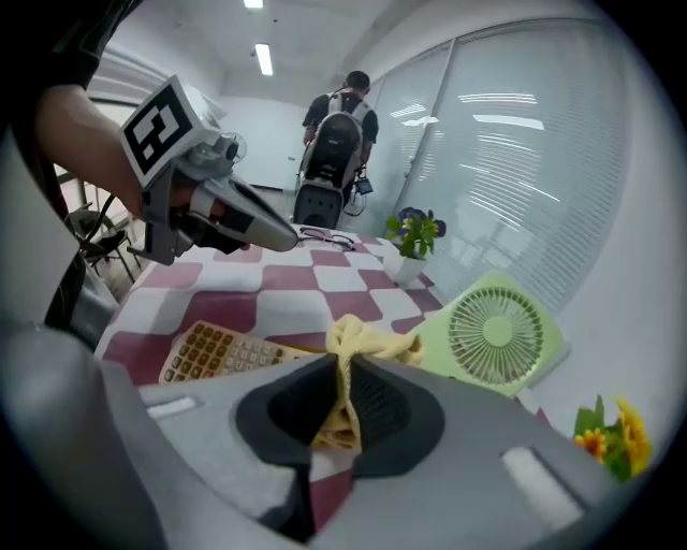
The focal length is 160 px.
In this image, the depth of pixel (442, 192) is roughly 763 millimetres.
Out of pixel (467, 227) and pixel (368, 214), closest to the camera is pixel (467, 227).
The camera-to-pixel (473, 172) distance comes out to 583 millimetres.
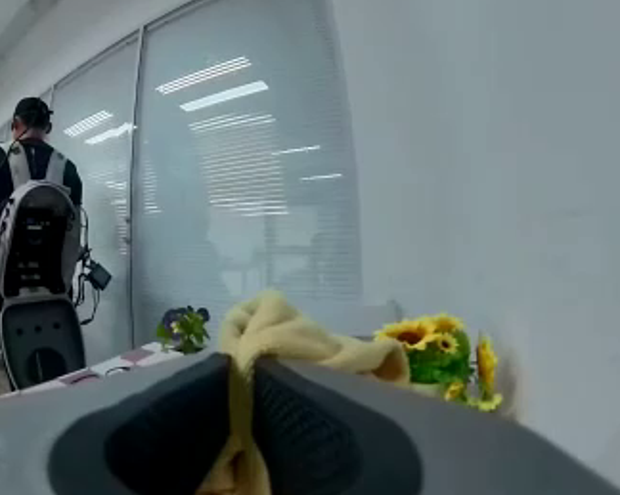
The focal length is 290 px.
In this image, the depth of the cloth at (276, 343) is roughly 114 millimetres.
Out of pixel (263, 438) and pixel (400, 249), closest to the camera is pixel (263, 438).
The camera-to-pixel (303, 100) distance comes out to 1017 millimetres.
